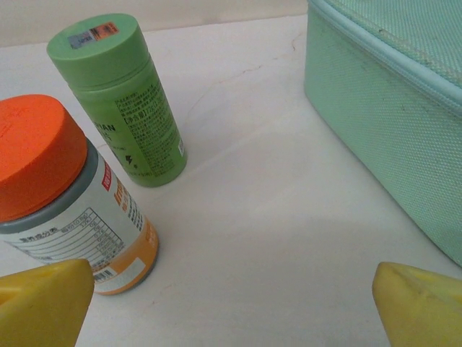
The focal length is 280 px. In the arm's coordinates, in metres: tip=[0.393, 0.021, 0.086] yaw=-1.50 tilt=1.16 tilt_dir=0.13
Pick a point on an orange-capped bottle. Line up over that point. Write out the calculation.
Orange-capped bottle: pixel (58, 196)
Spot straight below the gripper: (250, 324)
Gap right in the picture ≈ -0.063 m
Gap up in the picture ≈ 0.026 m
Picture right, in the arm's axes = (cos(yaw), sin(yaw)) = (cos(-1.50), sin(-1.50)) = (0.071, -0.997)
Picture up, in the arm's axes = (-sin(yaw), cos(yaw)) = (0.997, 0.071)
Move = gap right × picture right + gap up × picture up = -0.063 × (0.071, -0.997) + 0.026 × (0.997, 0.071) = (0.021, 0.065) m
Target = tip + move = (0.393, 0.021) + (0.021, 0.065) = (0.414, 0.086) m
Length of the move = √(0.021² + 0.065²) = 0.068 m
Already lined up (within 0.02 m)? 0.068 ≥ 0.02, so no
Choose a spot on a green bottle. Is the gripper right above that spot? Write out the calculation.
Green bottle: pixel (123, 101)
Spot straight below the gripper: (250, 324)
Gap right in the picture ≈ -0.060 m
Gap up in the picture ≈ 0.095 m
Picture right, in the arm's axes = (cos(yaw), sin(yaw)) = (cos(-1.50), sin(-1.50)) = (0.071, -0.997)
Picture up, in the arm's axes = (-sin(yaw), cos(yaw)) = (0.997, 0.071)
Move = gap right × picture right + gap up × picture up = -0.060 × (0.071, -0.997) + 0.095 × (0.997, 0.071) = (0.090, 0.067) m
Target = tip + move = (0.393, 0.021) + (0.090, 0.067) = (0.483, 0.088) m
Length of the move = √(0.090² + 0.067²) = 0.112 m
Lined up (within 0.02 m)? 0.112 ≥ 0.02, so no
